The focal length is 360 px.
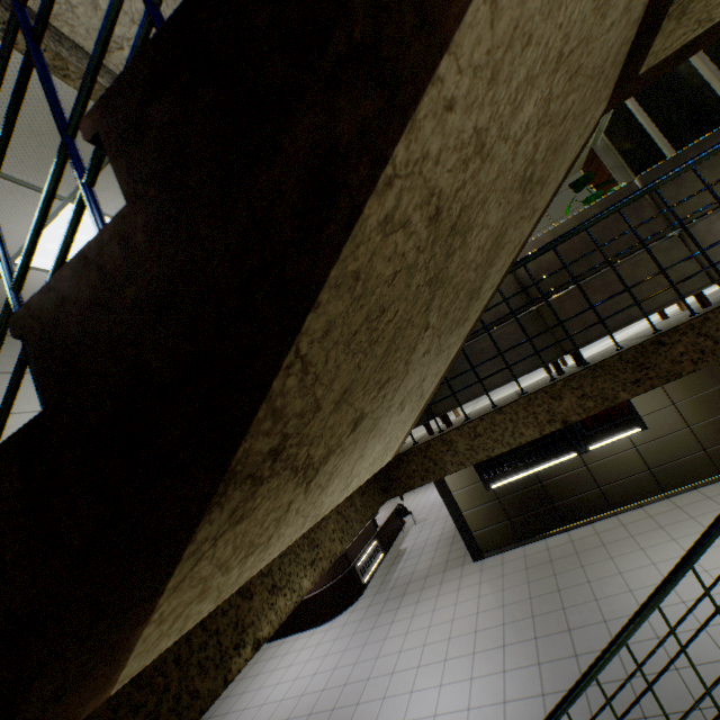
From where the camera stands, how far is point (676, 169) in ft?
8.45

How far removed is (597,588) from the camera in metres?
5.73

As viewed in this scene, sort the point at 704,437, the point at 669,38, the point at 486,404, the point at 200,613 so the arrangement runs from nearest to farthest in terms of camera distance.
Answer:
1. the point at 200,613
2. the point at 669,38
3. the point at 486,404
4. the point at 704,437

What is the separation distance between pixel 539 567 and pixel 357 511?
6432mm

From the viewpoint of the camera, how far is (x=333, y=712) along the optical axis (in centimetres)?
590

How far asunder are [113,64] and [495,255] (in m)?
3.12

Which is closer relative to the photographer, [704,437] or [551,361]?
[551,361]

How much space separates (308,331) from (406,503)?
18.2 m

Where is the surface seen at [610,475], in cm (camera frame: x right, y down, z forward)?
(529, 243, 760)

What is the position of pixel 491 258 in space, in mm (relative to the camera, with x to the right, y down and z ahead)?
(681, -529, 1871)

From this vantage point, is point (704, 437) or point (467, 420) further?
point (704, 437)

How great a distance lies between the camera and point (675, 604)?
4.77 m

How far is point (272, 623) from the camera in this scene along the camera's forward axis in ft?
5.10

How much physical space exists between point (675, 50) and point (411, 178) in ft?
9.66

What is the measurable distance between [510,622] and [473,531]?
8.67 ft

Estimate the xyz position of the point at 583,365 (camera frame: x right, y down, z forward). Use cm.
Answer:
(172, 4, 277)

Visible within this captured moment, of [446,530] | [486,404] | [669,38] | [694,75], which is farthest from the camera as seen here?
[446,530]

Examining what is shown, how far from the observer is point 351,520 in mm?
2463

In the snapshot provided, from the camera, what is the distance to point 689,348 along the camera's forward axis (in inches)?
92.0

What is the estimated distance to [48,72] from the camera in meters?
0.75

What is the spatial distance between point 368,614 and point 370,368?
9503 millimetres

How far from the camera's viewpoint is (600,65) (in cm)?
159

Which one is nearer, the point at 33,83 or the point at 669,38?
the point at 669,38
